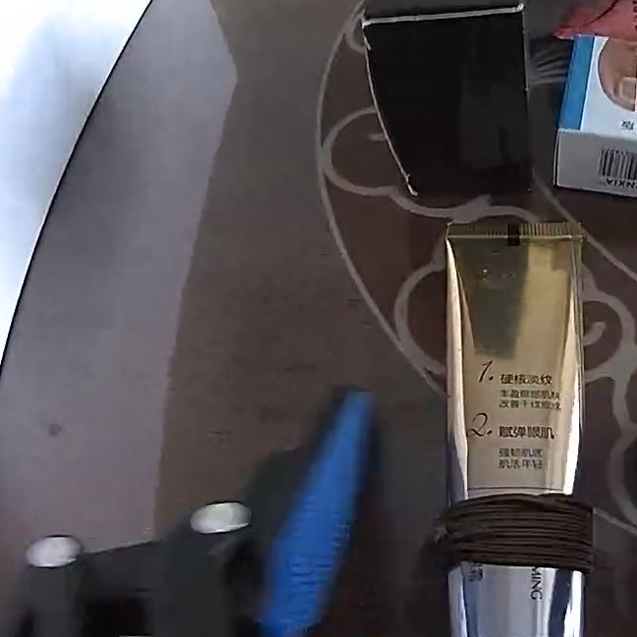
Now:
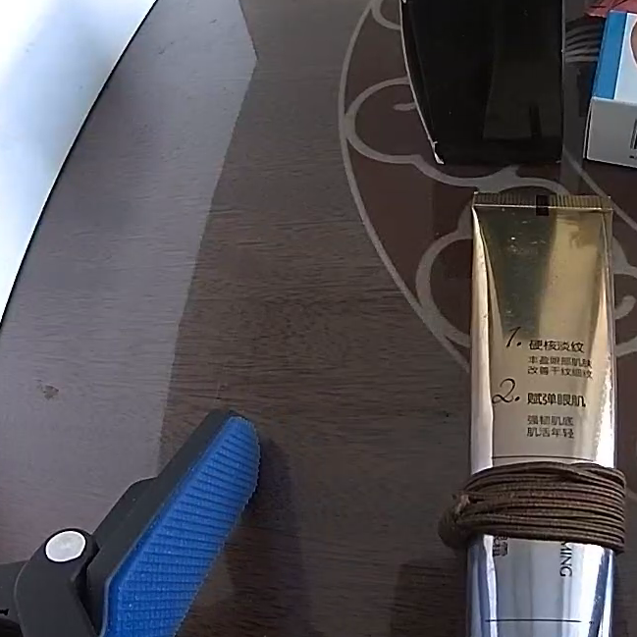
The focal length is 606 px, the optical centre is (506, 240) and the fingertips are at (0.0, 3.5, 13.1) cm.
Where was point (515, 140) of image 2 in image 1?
[486, 169]
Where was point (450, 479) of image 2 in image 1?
[430, 507]
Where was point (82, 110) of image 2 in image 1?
[68, 143]
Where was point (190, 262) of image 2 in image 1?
[179, 297]
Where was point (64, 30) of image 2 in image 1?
[47, 64]
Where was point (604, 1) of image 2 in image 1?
[573, 21]
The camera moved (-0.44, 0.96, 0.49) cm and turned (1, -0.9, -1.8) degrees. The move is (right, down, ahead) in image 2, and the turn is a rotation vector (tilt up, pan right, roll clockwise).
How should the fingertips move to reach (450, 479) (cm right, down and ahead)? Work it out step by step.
In image 1: (430, 507)
Lens distortion: too large to triangulate
Depth by eye ~ 11.0 cm
Right of the camera ~ -1.1 cm
Down from the camera ~ 4.6 cm
From the fingertips = (right, down, depth) - fingertips = (-1.1, 4.6, 11.0) - (0.0, 3.5, 13.1) = (-1.1, 1.1, -2.1) cm
If I closed now, would that point be between the fingertips? yes
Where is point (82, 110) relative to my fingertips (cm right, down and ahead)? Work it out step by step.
In image 1: (68, 143)
Lens distortion: too large to triangulate
Depth by eye ~ 16.2 cm
Right of the camera ~ -14.1 cm
Down from the camera ~ -4.3 cm
From the fingertips = (right, down, depth) - fingertips = (-14.1, -4.3, 16.2) - (0.0, 3.5, 13.1) = (-14.1, -7.8, 3.1) cm
If I closed now, would that point be between the fingertips? no
